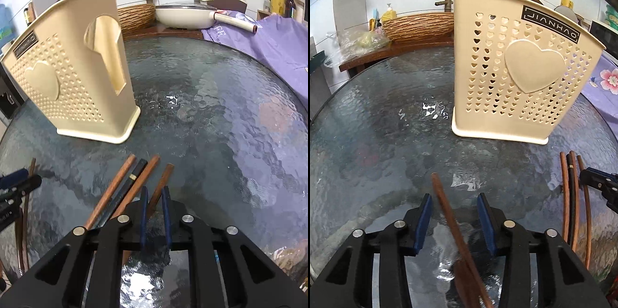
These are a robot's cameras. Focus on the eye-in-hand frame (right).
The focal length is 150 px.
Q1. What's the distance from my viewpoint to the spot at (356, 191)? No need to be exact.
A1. Somewhere near 12 cm.

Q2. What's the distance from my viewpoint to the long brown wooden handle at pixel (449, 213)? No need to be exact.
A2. Somewhere near 12 cm.

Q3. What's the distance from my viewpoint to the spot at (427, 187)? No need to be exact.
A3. Somewhere near 14 cm.

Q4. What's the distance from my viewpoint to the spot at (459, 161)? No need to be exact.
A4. Somewhere near 16 cm.

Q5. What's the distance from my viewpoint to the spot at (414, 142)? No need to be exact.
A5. Somewhere near 17 cm.

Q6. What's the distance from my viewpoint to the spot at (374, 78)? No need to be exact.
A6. Somewhere near 27 cm.

